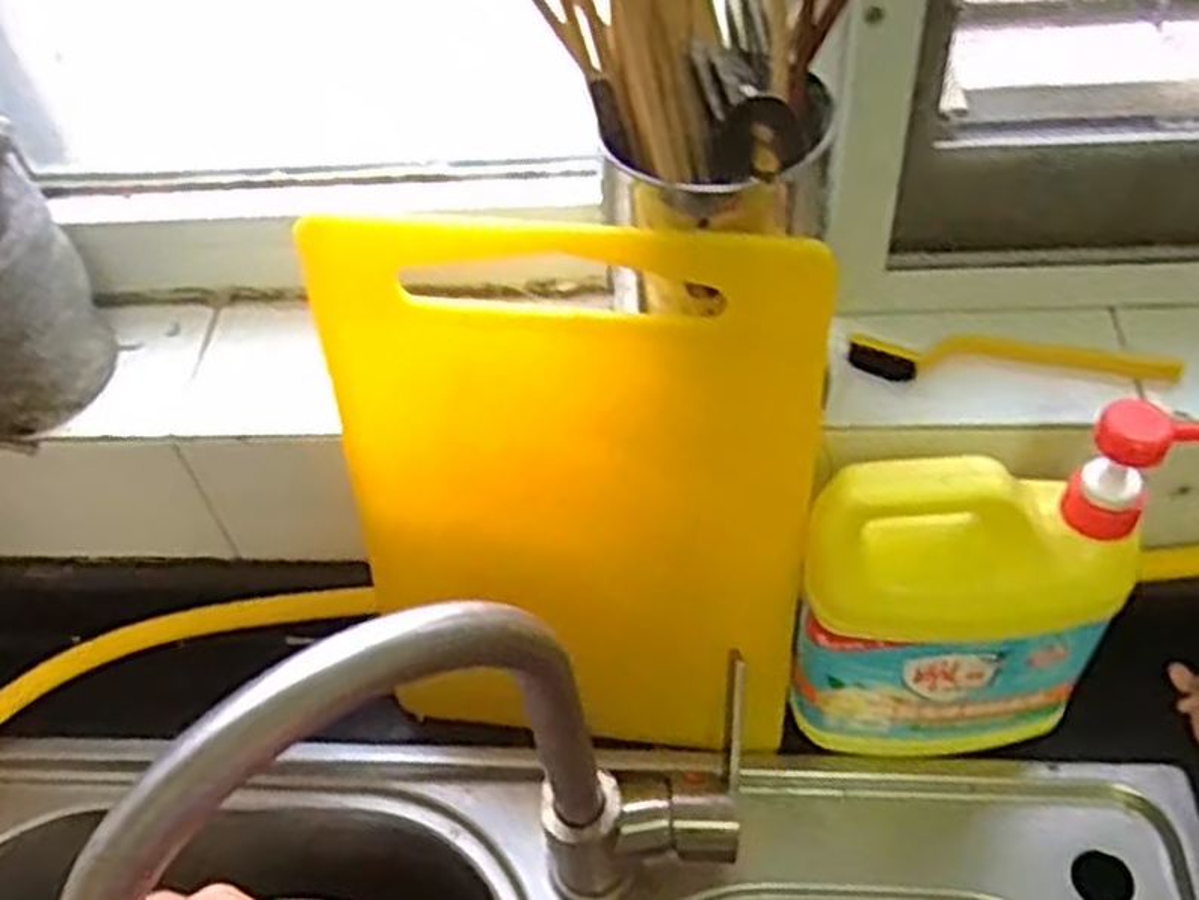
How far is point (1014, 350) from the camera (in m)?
0.557
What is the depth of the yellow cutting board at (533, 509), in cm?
54.0
